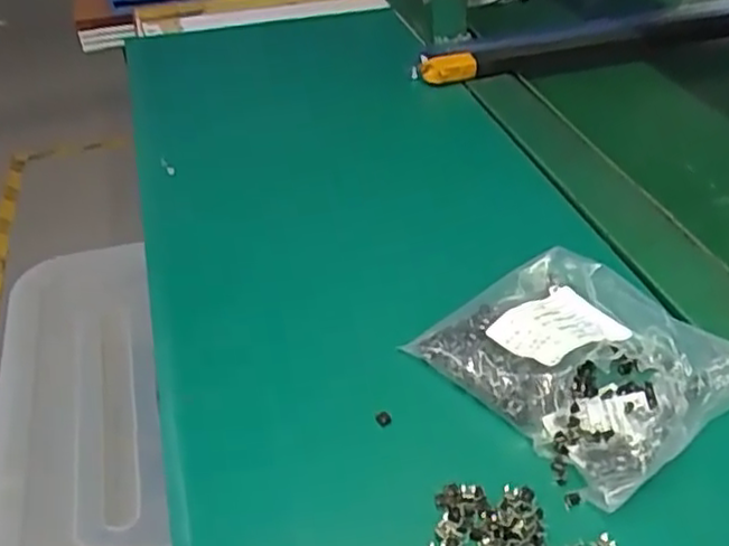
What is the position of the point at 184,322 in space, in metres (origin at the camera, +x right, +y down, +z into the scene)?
(-0.291, 0.080, 1.204)

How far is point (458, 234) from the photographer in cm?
93.0

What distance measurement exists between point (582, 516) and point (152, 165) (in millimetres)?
834

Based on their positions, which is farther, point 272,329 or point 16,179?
point 16,179

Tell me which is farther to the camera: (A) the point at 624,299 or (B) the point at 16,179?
(B) the point at 16,179

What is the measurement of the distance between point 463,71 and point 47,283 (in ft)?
2.194

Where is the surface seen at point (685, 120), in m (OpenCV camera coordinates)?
(0.377, -0.179, 0.869)

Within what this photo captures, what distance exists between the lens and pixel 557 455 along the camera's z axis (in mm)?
367

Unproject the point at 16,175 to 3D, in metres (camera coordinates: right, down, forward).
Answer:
(-0.955, -0.269, 2.052)

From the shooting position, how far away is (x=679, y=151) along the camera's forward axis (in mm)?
911

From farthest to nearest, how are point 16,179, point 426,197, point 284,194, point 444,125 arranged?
1. point 16,179
2. point 284,194
3. point 426,197
4. point 444,125

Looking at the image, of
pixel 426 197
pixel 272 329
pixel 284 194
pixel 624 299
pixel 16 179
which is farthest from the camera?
pixel 16 179

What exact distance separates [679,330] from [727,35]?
541 millimetres

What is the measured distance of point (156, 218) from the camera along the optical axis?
1096mm

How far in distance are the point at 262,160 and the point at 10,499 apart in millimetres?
520

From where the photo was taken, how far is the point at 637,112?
0.843m

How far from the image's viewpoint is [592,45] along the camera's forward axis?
2.373ft

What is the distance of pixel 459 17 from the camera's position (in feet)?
2.460

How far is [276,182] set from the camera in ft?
3.522

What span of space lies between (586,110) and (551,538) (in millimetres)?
593

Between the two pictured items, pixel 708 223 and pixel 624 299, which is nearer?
pixel 624 299

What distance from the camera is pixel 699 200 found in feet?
3.277

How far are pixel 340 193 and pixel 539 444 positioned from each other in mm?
662
